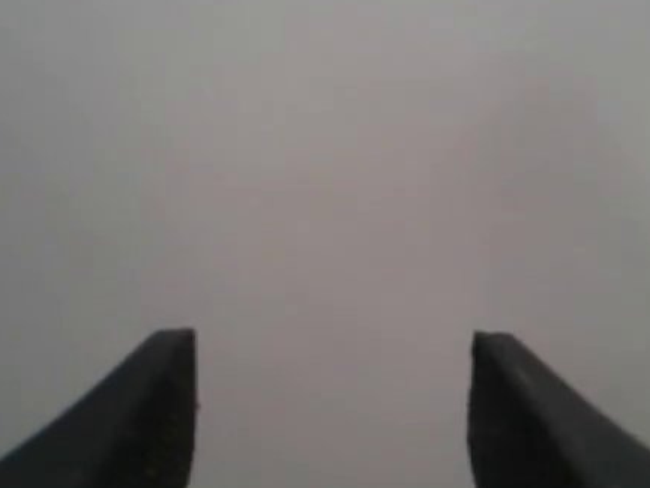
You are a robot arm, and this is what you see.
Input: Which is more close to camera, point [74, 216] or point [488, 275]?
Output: point [74, 216]
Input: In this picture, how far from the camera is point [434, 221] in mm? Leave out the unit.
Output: 497
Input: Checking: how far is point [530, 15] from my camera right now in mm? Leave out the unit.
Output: 517
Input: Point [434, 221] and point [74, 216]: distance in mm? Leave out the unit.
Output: 229
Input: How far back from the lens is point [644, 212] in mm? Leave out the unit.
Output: 556
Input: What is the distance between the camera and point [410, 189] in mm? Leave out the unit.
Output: 490
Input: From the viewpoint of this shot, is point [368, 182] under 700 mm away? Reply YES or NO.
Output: YES
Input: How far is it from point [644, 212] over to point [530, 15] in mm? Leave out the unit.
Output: 172
